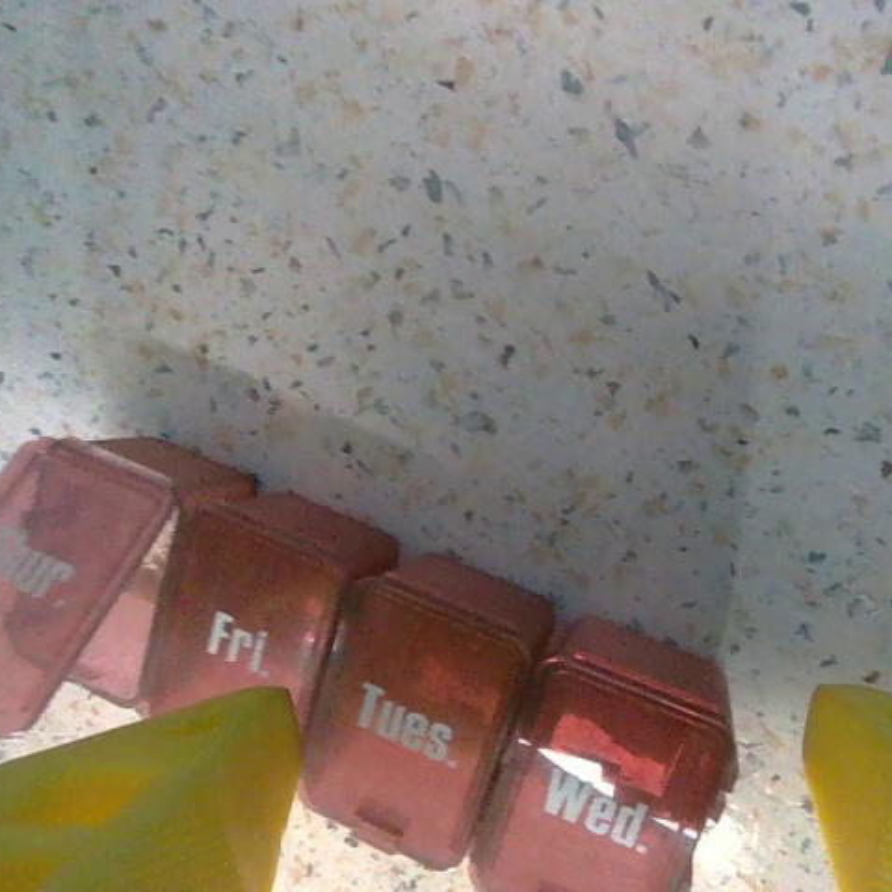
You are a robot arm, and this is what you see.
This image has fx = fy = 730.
- Longest side of one of the containers — how long?
- approx. 4.2 centimetres
- Planning a pinch grasp on one of the containers: how wide is it?
- approx. 2.7 centimetres
- Where along the depth axis is the containers, counting from the camera?
- approx. 10.1 centimetres
